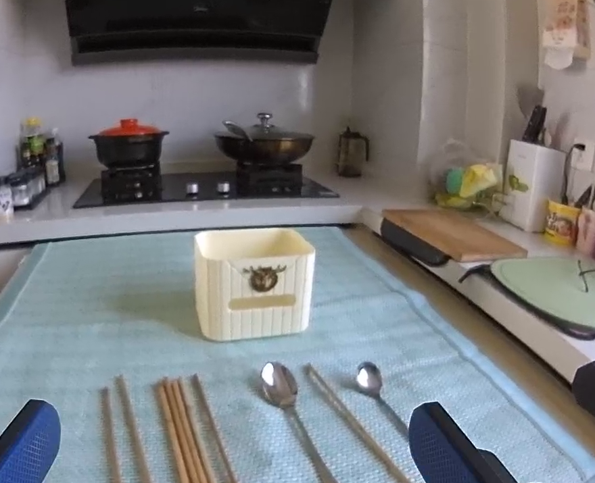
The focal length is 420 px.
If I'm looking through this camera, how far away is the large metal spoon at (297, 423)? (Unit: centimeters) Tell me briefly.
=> It's 42.2 cm away.
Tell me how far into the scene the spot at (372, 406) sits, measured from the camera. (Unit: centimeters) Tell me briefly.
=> It's about 46.4 cm away.
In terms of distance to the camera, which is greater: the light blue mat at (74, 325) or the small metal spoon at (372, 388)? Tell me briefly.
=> It would be the light blue mat.
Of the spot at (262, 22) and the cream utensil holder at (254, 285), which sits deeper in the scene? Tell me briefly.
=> My answer is the spot at (262, 22).
